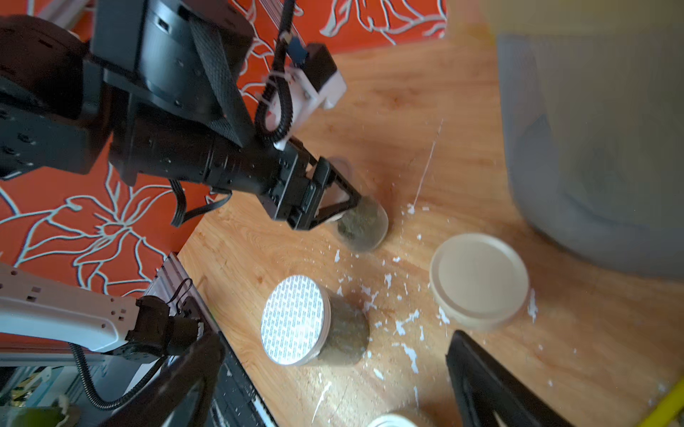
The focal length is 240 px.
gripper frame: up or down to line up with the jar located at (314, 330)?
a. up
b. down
b. down
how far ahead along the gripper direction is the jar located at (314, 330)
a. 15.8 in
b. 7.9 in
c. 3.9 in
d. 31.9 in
c. 3.9 in
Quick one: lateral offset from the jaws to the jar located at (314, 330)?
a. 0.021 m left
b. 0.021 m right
a. 0.021 m left
